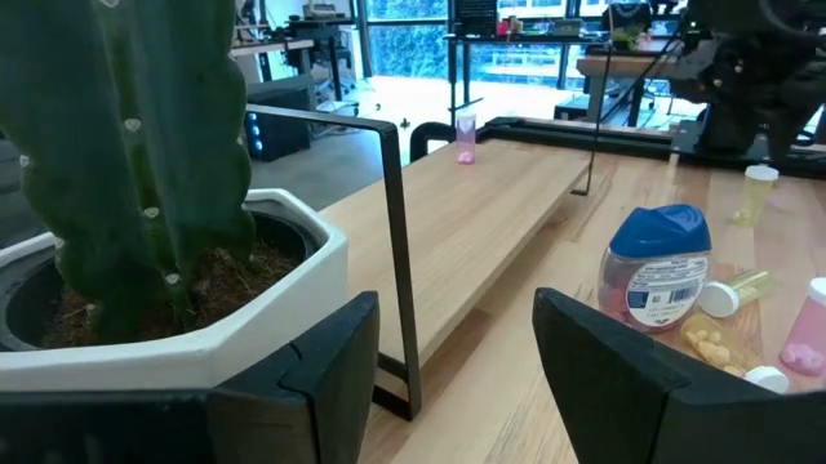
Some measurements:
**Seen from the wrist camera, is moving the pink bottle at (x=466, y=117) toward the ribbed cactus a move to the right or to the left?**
left

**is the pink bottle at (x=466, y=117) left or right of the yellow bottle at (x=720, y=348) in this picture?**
left

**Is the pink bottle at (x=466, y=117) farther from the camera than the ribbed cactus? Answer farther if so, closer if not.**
farther

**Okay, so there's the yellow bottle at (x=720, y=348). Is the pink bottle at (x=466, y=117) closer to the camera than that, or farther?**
farther

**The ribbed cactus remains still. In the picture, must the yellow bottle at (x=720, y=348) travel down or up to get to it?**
up

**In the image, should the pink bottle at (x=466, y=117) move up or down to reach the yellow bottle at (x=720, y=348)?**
down

